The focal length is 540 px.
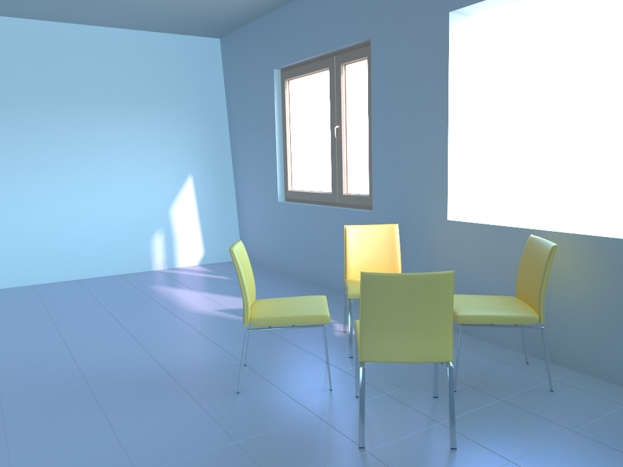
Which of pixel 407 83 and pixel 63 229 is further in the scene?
pixel 63 229

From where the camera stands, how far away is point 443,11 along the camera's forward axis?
130 inches

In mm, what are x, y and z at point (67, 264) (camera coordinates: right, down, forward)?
(-2388, 300, 5274)

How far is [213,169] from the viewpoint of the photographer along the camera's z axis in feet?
19.8

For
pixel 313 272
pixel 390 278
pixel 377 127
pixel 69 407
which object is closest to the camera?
pixel 390 278

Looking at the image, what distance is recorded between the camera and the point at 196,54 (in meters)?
5.96

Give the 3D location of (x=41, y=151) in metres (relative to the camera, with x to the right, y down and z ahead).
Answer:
(-2.56, -0.78, 5.12)

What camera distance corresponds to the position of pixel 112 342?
3415 mm

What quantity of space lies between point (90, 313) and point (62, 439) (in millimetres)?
2004

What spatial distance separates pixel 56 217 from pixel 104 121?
1.07 m

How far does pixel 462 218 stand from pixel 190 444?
7.16 feet

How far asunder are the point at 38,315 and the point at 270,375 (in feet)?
7.32

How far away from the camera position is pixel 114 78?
5.49 metres

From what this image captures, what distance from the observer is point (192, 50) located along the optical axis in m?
5.94

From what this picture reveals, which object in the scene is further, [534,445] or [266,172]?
[266,172]

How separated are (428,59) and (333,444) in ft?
8.00

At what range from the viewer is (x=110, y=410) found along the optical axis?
8.12 ft

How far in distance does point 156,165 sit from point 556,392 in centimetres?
445

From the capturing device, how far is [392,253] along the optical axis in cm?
337

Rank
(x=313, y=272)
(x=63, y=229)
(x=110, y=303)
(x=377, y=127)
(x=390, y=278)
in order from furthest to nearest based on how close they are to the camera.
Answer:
(x=63, y=229), (x=313, y=272), (x=110, y=303), (x=377, y=127), (x=390, y=278)

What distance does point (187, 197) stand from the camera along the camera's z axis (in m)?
5.85

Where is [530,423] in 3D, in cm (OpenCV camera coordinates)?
(92, 79, 225)

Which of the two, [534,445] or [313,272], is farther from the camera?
[313,272]
